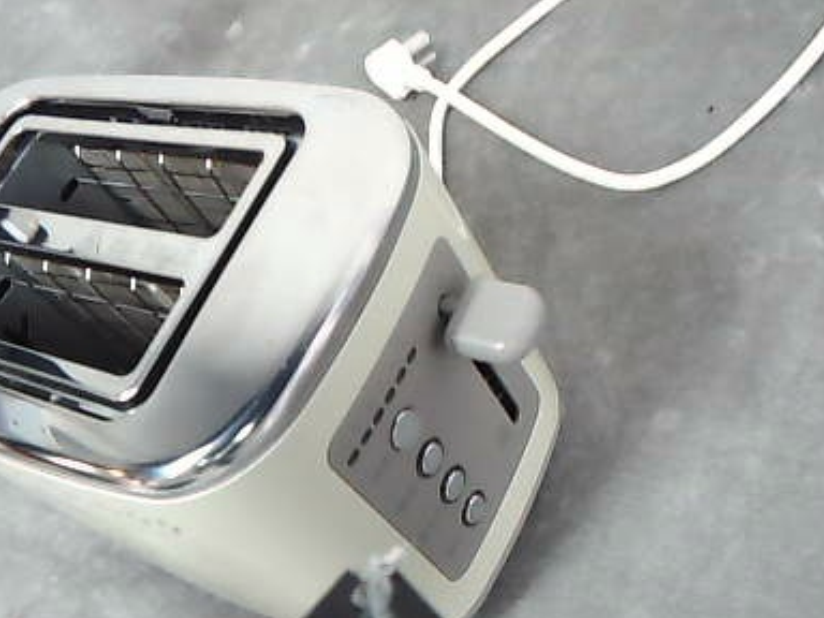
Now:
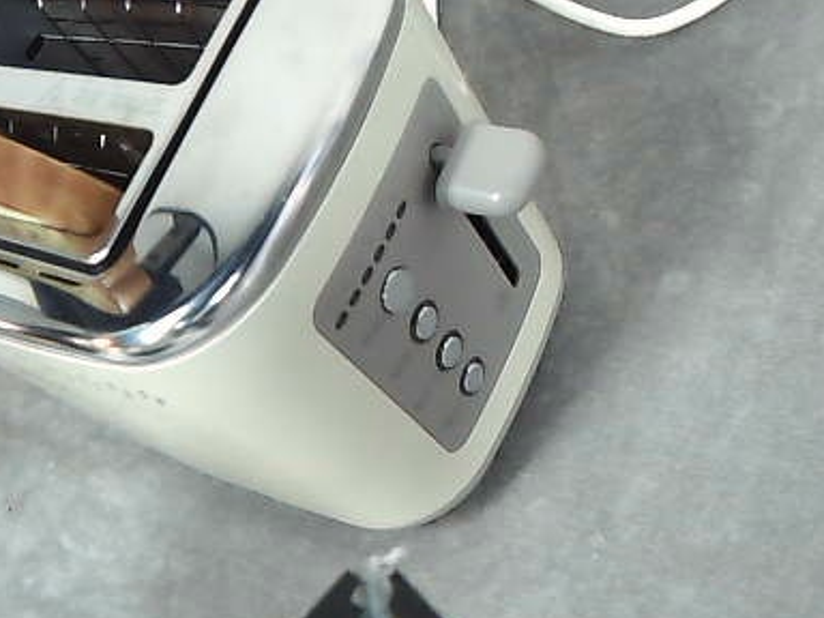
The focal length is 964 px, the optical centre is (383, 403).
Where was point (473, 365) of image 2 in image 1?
[474, 498]
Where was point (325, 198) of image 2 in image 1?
[342, 347]
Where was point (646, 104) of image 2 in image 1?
[638, 251]
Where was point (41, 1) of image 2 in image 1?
[78, 149]
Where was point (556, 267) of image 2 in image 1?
[554, 403]
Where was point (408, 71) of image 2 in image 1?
[421, 232]
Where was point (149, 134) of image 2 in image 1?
[179, 282]
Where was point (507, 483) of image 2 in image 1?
[506, 612]
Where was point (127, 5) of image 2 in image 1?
[160, 158]
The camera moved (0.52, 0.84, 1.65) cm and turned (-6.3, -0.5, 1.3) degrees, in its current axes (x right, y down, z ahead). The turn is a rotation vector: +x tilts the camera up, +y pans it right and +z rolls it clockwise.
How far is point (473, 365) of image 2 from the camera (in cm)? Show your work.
In image 1: (474, 498)
Lens distortion: small
Corrected for the turn = (474, 498) rotated by (6.3, 0.5, -1.3) degrees = (483, 390)
Shift in y = 390 - 365 = 25 px
Pixels from centre = 390 - 403 = -13 px
Depth = (focal length * move down - pixels from centre * move ahead) / shift = (964 * 0.84 - (-13) * 1.65) / 25 = (809.76 - (-21.45)) / 25 = 831.21 / 25 = 33.2 cm
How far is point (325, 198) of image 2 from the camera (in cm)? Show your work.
In image 1: (342, 347)
Lens distortion: small
Corrected for the turn = (342, 347) rotated by (6.3, 0.5, -1.3) degrees = (347, 240)
Shift in y = 240 - 198 = 42 px
Pixels from centre = 240 - 403 = -163 px
Depth = (focal length * move down - pixels from centre * move ahead) / shift = (964 * 0.84 - (-163) * 1.65) / 42 = (809.76 - (-268.95)) / 42 = 1078.71 / 42 = 25.7 cm
